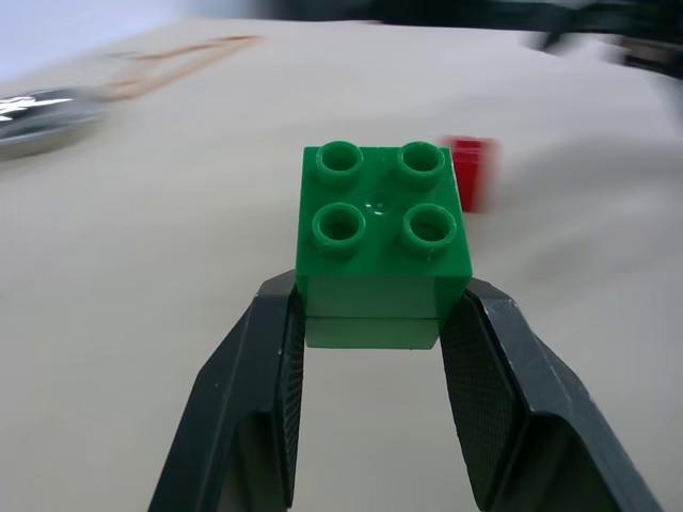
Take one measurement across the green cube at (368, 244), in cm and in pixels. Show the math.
True size: about 3.3 cm
Edges: (297, 244), (468, 246)
Size in the image = sqrt((468 - 297)^2 + (246 - 244)^2) = 171 px
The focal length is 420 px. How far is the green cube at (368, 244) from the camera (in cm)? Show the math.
Depth = focal length * true size / size in the image = 420 * 3.3 / 171 = 8.1 cm
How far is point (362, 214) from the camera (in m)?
0.08
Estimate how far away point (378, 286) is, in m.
0.08
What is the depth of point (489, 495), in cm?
6.8
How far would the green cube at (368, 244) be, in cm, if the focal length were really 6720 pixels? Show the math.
Depth = focal length * true size / size in the image = 6720 * 3.3 / 171 = 129.7 cm
